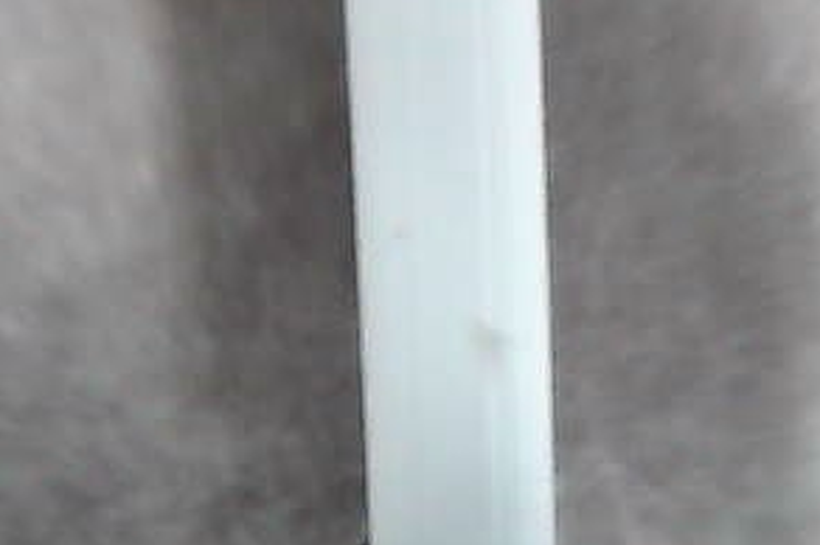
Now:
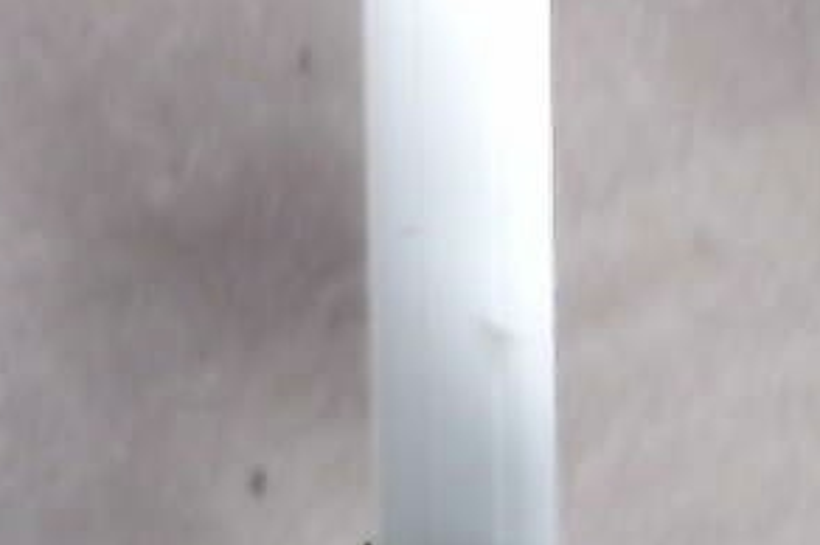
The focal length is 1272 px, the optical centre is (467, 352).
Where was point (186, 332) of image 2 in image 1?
out of view
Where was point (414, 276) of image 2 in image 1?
moved
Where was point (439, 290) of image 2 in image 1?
moved
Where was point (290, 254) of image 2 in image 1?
[150, 332]
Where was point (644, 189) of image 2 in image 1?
out of view
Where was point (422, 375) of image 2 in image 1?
moved
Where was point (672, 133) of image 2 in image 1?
out of view
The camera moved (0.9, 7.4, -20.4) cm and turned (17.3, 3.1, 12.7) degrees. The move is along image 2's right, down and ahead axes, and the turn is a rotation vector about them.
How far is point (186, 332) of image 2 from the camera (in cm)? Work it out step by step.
Match in image 1: out of view, so can't triangulate
Depth ≈ 32.9 cm
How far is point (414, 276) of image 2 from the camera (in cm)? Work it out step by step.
Match in image 1: it moved, so can't triangulate
Depth ≈ 11.4 cm
